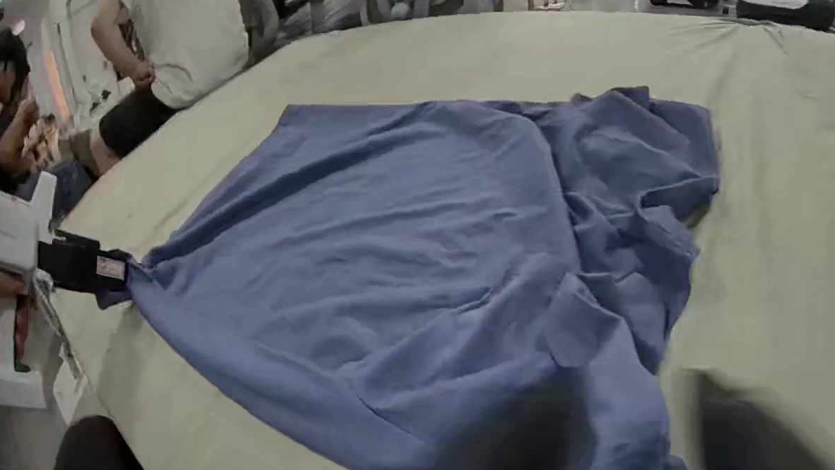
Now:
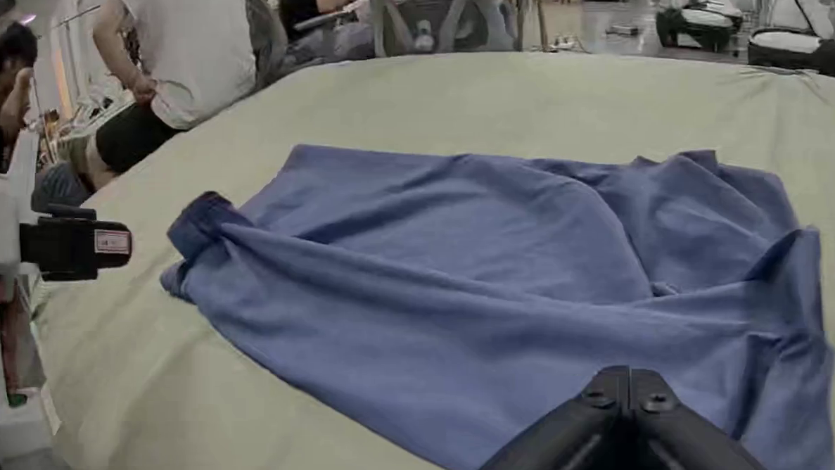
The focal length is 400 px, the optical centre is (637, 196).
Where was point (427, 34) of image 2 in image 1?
[402, 2]
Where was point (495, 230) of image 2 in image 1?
[448, 159]
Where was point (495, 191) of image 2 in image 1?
[452, 129]
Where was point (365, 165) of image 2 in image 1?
[345, 117]
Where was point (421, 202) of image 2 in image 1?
[389, 142]
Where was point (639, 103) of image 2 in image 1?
[597, 52]
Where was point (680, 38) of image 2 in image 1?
out of view
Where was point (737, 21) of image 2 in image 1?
out of view
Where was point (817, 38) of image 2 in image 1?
out of view
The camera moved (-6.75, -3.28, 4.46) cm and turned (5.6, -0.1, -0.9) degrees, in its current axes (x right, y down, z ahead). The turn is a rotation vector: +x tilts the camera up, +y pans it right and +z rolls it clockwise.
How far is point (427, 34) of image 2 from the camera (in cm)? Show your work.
Match in image 1: (402, 2)
Lens distortion: too large to triangulate
Depth ≈ 105.1 cm
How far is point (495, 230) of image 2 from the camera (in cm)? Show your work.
Match in image 1: (448, 159)
Lens distortion: too large to triangulate
Depth ≈ 33.2 cm
